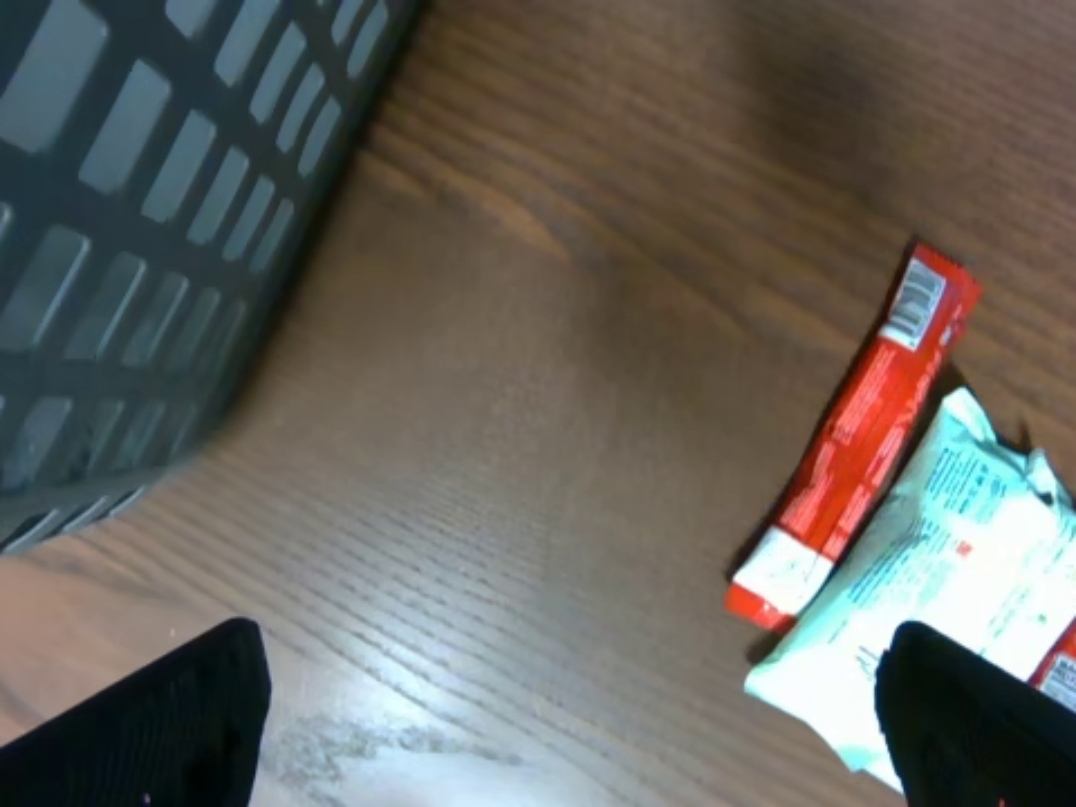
The width of the red snack packet at (848, 460) is 2.8cm.
The red snack packet at (848, 460) is at a depth of 26.8cm.
The longest visible dimension of the red snack packet at (848, 460) is 15.5cm.
